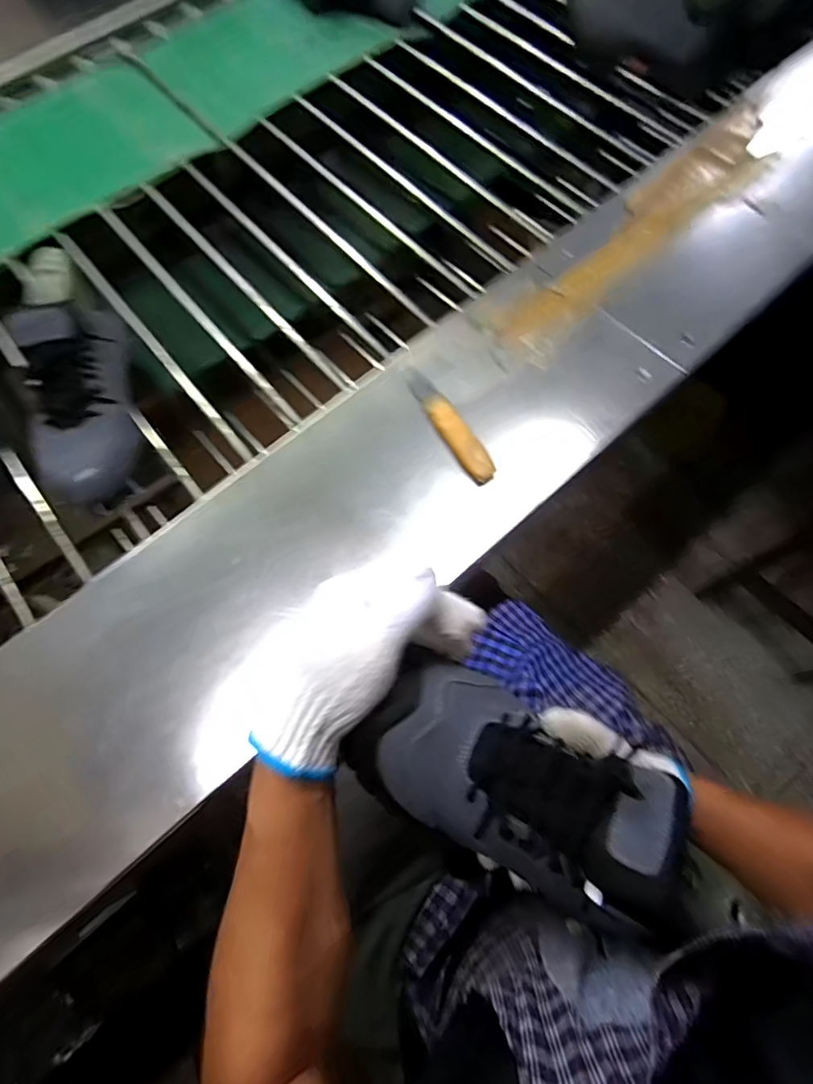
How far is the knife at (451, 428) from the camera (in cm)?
54.6
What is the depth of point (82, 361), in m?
0.498
